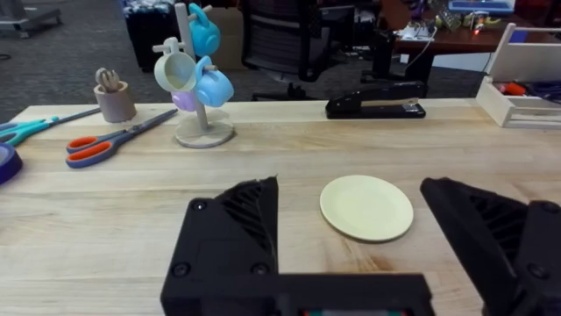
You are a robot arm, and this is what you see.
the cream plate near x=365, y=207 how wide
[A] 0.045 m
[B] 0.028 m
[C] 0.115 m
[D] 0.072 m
C
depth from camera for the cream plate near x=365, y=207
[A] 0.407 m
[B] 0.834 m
A
